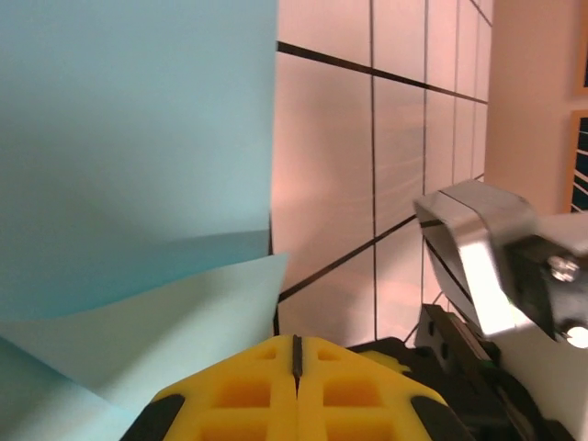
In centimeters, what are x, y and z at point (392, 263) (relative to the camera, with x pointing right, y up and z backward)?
(7.1, -2.9, -25.8)

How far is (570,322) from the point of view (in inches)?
3.65

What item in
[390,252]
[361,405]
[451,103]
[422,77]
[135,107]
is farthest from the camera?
[451,103]

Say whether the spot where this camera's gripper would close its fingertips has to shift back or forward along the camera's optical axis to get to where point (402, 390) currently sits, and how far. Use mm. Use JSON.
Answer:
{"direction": "back", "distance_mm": 28}

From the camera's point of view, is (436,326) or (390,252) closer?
(436,326)

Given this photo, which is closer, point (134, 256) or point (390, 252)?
point (134, 256)

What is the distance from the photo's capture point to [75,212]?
0.281ft

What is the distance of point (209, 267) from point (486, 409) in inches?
3.88

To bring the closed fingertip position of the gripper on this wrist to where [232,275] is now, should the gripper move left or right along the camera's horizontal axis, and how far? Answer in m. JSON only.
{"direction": "left", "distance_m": 0.023}

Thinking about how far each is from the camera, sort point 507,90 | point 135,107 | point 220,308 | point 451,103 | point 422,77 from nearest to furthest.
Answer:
point 135,107
point 220,308
point 422,77
point 451,103
point 507,90

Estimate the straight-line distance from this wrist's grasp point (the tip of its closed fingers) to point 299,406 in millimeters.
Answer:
32

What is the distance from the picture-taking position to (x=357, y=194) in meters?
0.204

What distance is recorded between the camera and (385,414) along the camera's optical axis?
0.059m

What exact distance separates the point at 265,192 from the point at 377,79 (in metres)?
0.117

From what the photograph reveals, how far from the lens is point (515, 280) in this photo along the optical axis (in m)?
0.099

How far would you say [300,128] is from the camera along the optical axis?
0.510ft

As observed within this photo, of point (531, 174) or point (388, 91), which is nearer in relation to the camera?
point (388, 91)

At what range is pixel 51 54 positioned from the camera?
7.9 centimetres

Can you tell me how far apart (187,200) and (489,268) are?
9.0 cm

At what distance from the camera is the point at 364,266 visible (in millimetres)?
219

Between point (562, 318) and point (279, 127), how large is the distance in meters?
0.110

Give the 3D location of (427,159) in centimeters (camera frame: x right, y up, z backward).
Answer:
(11.4, 5.3, -30.4)

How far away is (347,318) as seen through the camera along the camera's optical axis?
0.680ft

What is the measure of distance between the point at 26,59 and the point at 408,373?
0.143 m

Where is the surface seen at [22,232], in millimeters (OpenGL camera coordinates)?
(-58, -2, -77)

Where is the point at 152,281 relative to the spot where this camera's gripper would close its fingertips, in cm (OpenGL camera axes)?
(-4.1, 1.7, -1.0)

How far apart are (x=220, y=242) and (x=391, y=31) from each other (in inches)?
7.16
